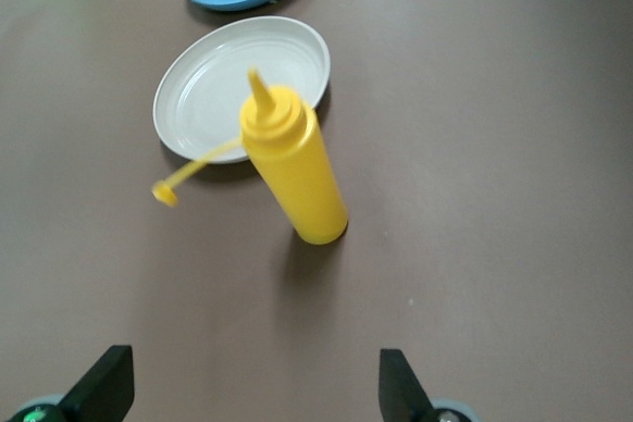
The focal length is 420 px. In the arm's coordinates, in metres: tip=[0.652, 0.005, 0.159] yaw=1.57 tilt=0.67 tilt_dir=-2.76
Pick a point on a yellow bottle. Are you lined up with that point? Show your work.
Yellow bottle: at (281, 134)
Spot straight below the gripper: (335, 390)
Offset right in the image ≈ 0.005 m (measured in the arm's xy plane; from this camera angle, the point appears left of the landing spot)
Offset up in the image ≈ 0.118 m
Image right, in the arm's axes = (cos(yaw), sin(yaw)) = (cos(1.57), sin(1.57)) = (0.001, 1.000)
Image up, in the arm's axes = (-sin(yaw), cos(yaw)) = (-1.000, 0.001)
Move = offset right * image right + offset up * image up = 0.005 * (0.001, 1.000) + 0.118 * (-1.000, 0.001) = (-0.118, 0.005) m
Goal = tip + move = (0.652, 0.005) + (-0.118, 0.005) = (0.534, 0.010) m
Length of the move = sqrt((-0.118)^2 + 0.005^2) = 0.118 m
Lined up (within 0.02 m)? 0.118 >= 0.02, so no
